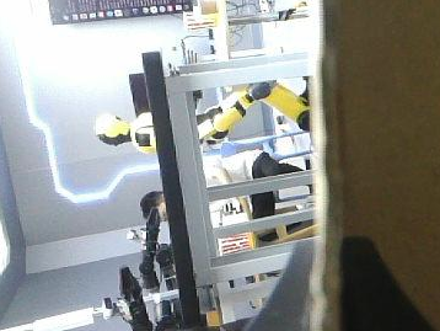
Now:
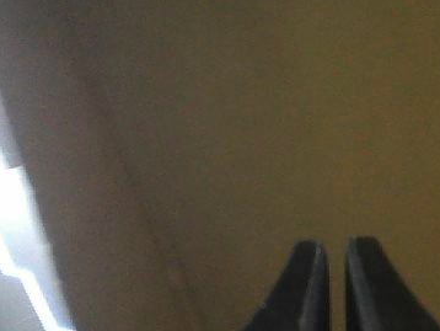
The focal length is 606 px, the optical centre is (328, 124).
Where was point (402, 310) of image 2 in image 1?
on the gripper
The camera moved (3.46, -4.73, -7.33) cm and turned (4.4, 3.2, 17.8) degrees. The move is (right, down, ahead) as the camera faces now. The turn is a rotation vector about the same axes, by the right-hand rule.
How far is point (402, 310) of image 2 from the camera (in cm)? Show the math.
In image 1: it moves with the camera, so can't triangulate
Depth by eye ≈ 8.8 cm
